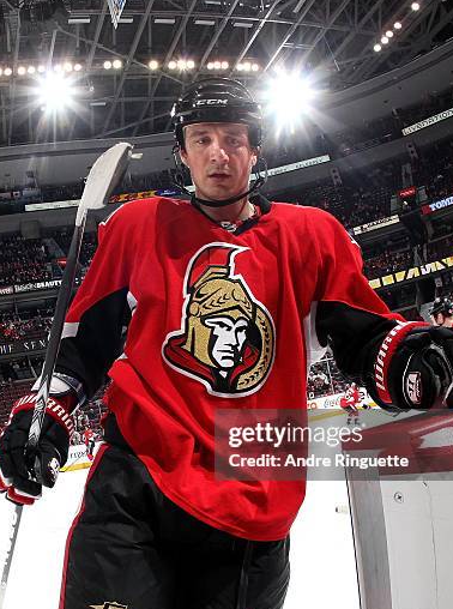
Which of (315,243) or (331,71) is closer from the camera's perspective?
(315,243)

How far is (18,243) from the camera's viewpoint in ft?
73.1

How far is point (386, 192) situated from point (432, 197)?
163 centimetres

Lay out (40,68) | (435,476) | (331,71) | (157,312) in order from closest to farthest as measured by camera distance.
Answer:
(435,476)
(157,312)
(40,68)
(331,71)

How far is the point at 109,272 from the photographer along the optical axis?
4.62 feet

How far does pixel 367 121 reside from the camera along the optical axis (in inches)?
897

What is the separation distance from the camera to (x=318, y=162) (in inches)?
877

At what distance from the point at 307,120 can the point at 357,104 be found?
5.34ft

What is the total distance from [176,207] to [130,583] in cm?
73

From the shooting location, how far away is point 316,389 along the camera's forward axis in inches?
450

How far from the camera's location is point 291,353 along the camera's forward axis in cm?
127

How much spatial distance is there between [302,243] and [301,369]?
10.6 inches

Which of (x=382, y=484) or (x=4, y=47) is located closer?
(x=382, y=484)

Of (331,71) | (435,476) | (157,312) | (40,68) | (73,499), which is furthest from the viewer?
(331,71)

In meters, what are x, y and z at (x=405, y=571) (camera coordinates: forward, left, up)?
(1.10, -0.29, -0.43)

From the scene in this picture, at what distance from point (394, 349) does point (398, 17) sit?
18.5 m

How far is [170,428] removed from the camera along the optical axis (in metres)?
1.17

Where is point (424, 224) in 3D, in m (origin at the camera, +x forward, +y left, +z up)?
(20.69, -5.94, 2.39)

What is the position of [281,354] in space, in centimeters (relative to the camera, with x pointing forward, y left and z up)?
(127, -10, -9)

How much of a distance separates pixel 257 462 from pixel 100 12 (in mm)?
15055

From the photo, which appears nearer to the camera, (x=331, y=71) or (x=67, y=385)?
(x=67, y=385)

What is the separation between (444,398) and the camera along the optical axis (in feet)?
3.67

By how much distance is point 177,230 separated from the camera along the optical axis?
4.57 feet
